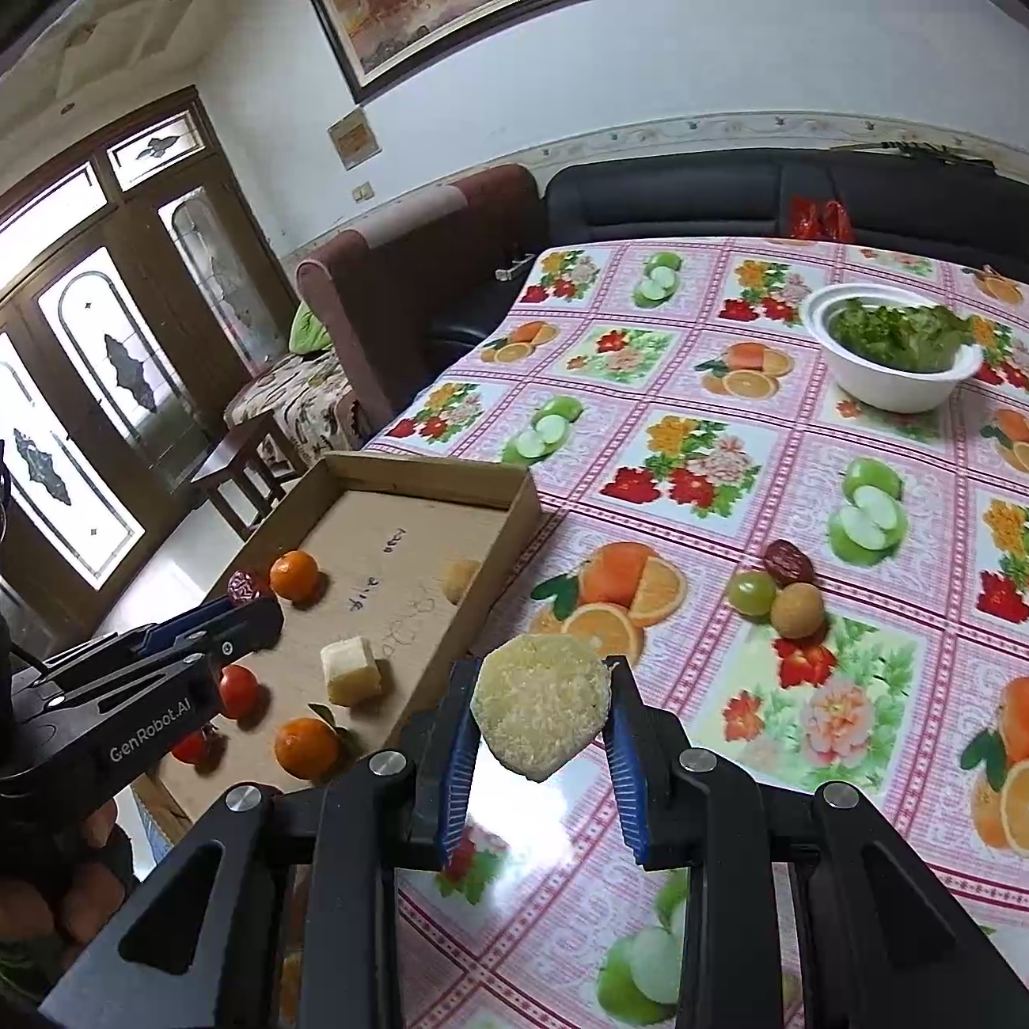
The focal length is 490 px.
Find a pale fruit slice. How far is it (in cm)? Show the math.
Location: (544, 691)
Edge pixels: (486, 743), (594, 653)
Span in the image = sqrt((594 - 486)^2 + (743 - 653)^2) = 141 px
Physical span ≈ 3.1 cm
Depth = focal length * physical span / span in the image = 490 * 3.1 / 141 = 10.8 cm
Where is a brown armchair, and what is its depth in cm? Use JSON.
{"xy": [386, 276], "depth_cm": 121.5}
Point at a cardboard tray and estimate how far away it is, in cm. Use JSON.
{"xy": [381, 523], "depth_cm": 35.4}
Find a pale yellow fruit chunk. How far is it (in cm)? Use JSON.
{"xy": [351, 673], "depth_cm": 23.6}
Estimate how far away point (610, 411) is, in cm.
37.4
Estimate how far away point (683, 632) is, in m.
0.234
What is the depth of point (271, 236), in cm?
245.7
